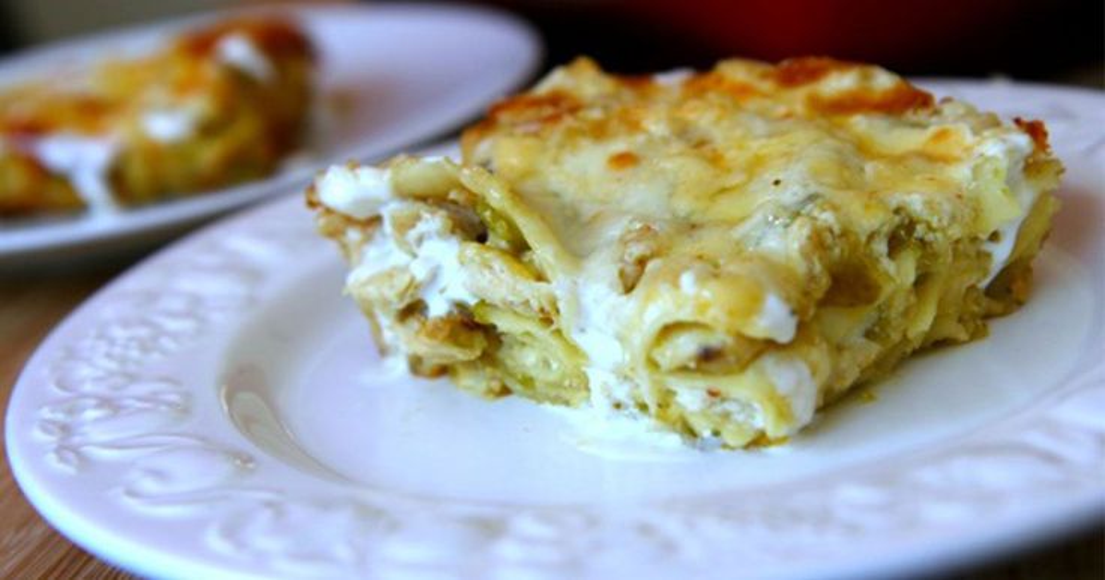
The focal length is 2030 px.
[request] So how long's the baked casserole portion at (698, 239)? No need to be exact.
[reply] 115 mm.
